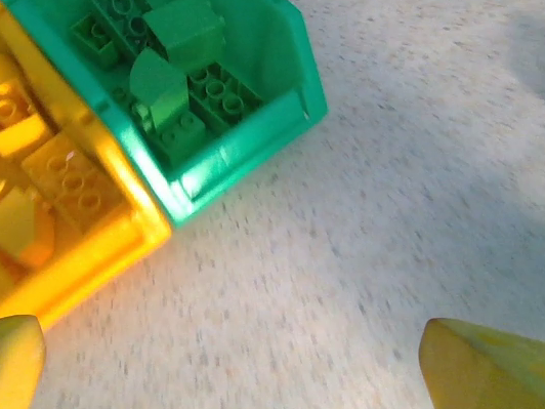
Q1. If the yellow bin at <25, 208> were shoved to the left across the picture, would it head toward the middle or the edge?
A1. the edge

Q2. Is it false that the yellow bin at <25, 208> sits right of the photo's centre?
A2. yes

Q3. Does the green lego at <186, 30> fall inside the right half of the frame?
A3. no

Q4. Is the strip of image to the left of the green lego at <186, 30> narrower than the strip to its right?
A4. yes

